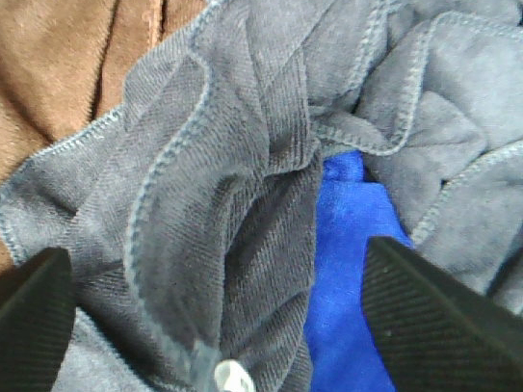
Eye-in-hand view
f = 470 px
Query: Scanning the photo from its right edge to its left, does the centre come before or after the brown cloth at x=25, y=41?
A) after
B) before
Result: B
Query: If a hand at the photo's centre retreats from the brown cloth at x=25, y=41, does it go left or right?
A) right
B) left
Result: A
